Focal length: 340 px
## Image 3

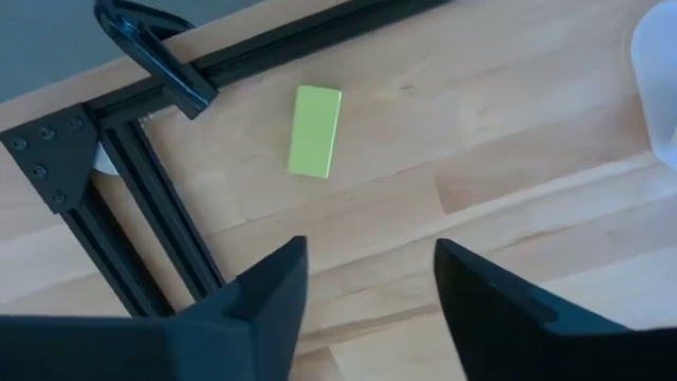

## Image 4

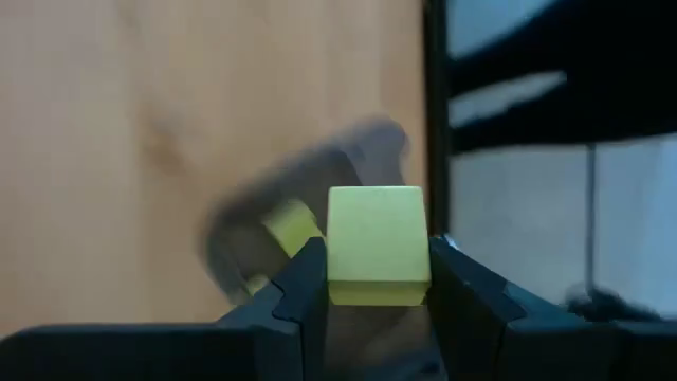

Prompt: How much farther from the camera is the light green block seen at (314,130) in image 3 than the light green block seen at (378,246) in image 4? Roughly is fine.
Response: 13 cm

